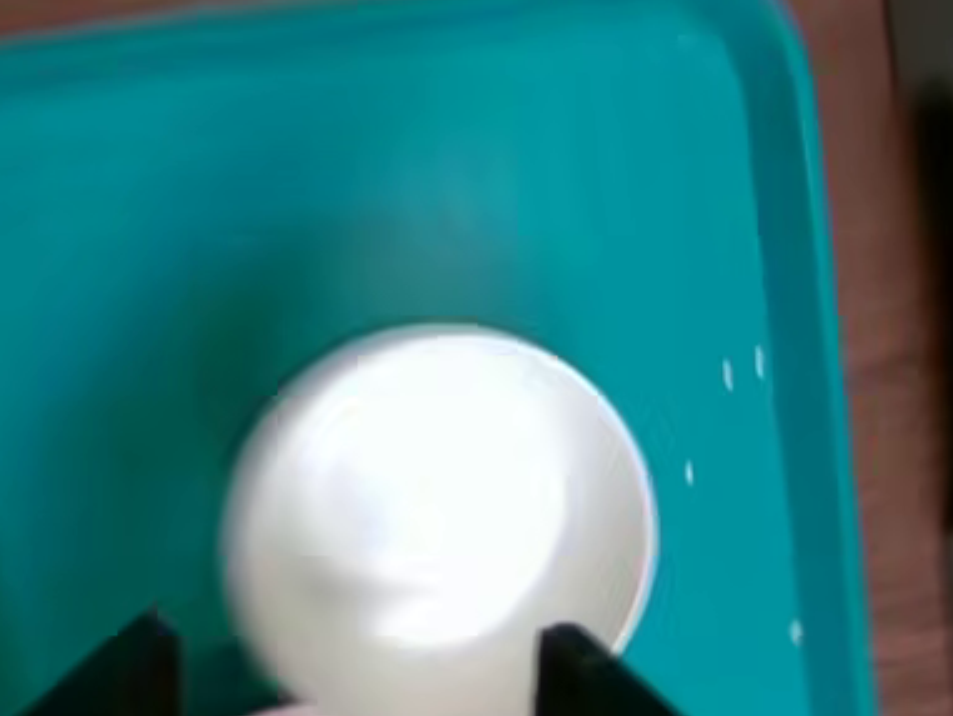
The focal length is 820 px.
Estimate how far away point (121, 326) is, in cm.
27.0
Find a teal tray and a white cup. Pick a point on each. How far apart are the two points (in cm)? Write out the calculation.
Teal tray: at (188, 194), depth ≈ 26.8 cm
White cup: at (443, 519), depth ≈ 25.5 cm
Offset across the image ≈ 13.3 cm
Depth offset = 26.8 − 25.5 = 1.3 cm
Distance = √(offset across the image² + depth offset²) = √(13.3² + 1.3²) = 13.4 cm
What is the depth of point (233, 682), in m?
0.28
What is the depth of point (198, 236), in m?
0.27
